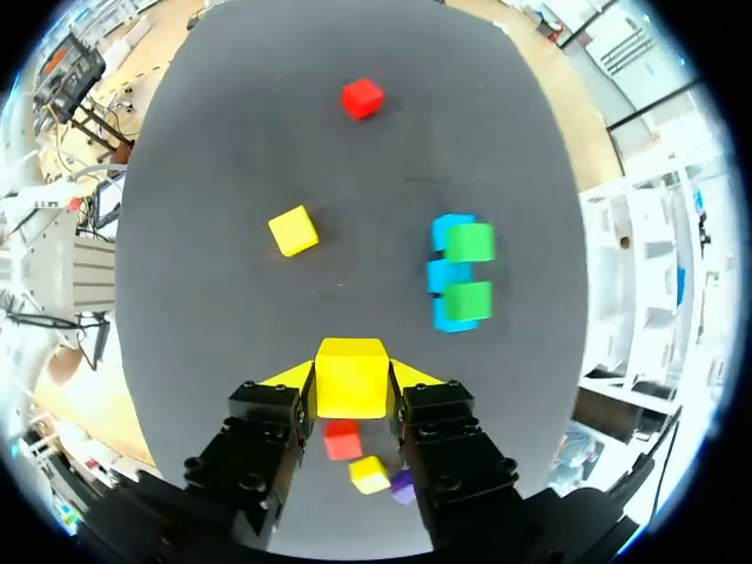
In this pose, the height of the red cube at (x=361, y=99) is 0.029 metres.
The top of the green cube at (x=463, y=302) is 0.057 metres above the tabletop.
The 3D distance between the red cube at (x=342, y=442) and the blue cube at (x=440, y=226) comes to 0.219 metres.
